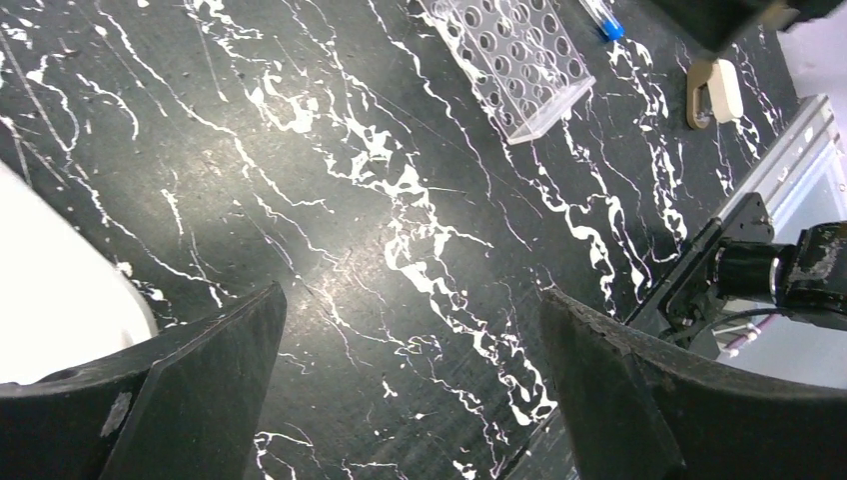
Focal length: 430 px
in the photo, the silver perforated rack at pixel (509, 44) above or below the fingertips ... above
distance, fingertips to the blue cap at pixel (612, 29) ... 35.4cm
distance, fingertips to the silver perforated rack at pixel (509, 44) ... 26.8cm
